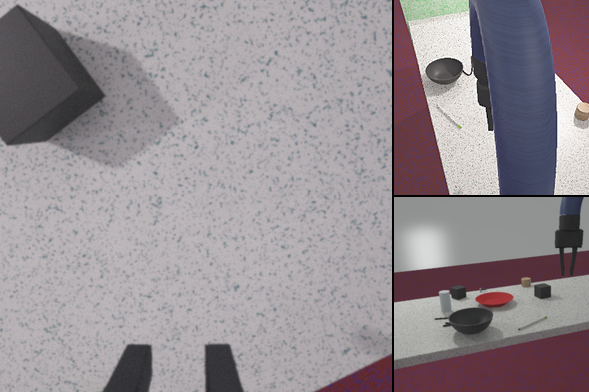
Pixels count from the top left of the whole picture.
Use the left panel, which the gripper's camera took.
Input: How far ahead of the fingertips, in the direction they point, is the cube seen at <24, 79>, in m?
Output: I'd say 0.073 m.
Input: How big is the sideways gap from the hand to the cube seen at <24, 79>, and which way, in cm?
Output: Close to 8.5 cm left.
